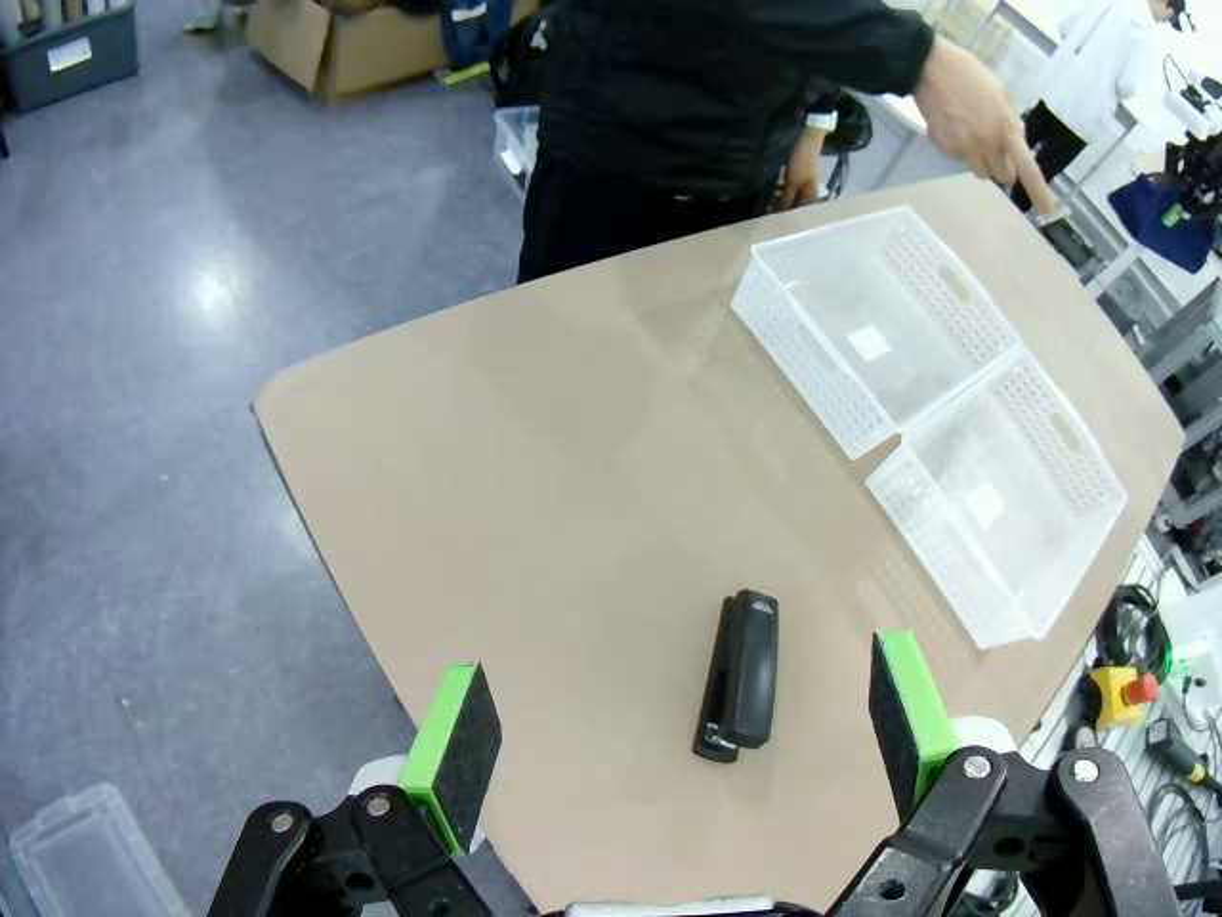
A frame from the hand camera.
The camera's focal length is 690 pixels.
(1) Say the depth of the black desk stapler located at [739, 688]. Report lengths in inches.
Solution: 16.8 inches from the camera.
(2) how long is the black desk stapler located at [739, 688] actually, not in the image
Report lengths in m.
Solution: 0.120 metres or so.
